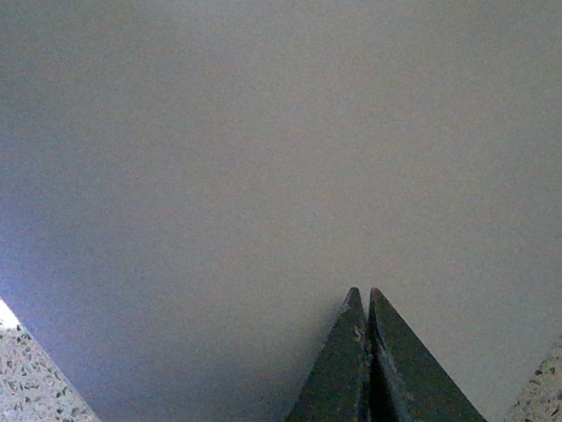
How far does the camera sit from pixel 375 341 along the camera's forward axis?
0.273 feet

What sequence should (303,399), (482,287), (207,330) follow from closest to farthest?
(303,399), (207,330), (482,287)

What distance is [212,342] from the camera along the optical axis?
0.113 metres

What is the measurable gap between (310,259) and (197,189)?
0.105ft

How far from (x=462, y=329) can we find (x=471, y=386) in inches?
0.85

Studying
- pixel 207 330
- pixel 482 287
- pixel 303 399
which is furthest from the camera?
pixel 482 287

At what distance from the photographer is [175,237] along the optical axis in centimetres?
11.7

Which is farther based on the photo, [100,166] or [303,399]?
[100,166]

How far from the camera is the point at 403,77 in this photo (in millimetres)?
130

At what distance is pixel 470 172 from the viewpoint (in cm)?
12.7

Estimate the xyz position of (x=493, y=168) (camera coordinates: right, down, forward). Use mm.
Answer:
(60, -12, 132)

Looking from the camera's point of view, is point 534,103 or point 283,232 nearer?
point 283,232

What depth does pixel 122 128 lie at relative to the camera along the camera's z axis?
12.4cm

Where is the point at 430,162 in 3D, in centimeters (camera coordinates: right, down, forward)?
(3.9, -1.3, 12.3)

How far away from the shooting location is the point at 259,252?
11.3 cm

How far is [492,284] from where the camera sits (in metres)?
0.141

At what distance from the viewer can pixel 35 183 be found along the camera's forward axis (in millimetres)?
138

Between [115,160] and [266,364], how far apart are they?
6.2cm

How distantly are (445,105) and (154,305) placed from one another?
0.306 feet

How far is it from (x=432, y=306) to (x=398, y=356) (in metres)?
0.056

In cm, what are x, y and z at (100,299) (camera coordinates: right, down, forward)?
(-5.0, 2.5, 13.9)

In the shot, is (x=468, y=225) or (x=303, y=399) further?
(x=468, y=225)

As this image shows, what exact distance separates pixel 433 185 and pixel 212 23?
0.247ft
